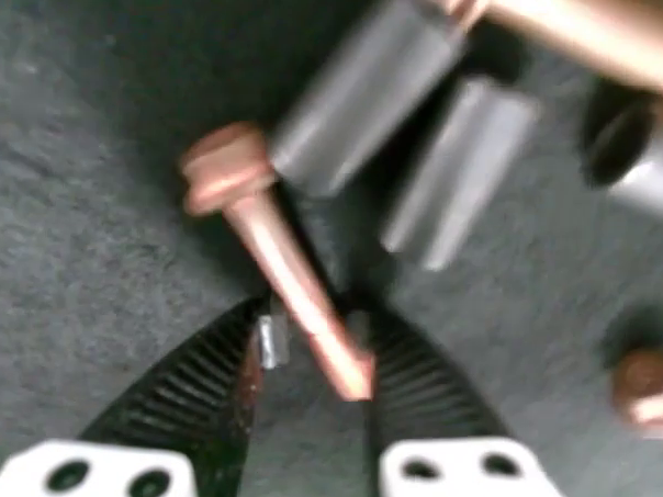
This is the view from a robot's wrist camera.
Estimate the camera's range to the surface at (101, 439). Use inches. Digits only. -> 3.2
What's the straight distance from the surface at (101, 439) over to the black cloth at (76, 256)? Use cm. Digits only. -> 4.9
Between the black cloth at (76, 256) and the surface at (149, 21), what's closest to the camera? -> surface at (149, 21)
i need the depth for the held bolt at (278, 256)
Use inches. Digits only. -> 4.2
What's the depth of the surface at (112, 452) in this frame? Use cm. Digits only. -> 7.4
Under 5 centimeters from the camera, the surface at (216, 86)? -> No
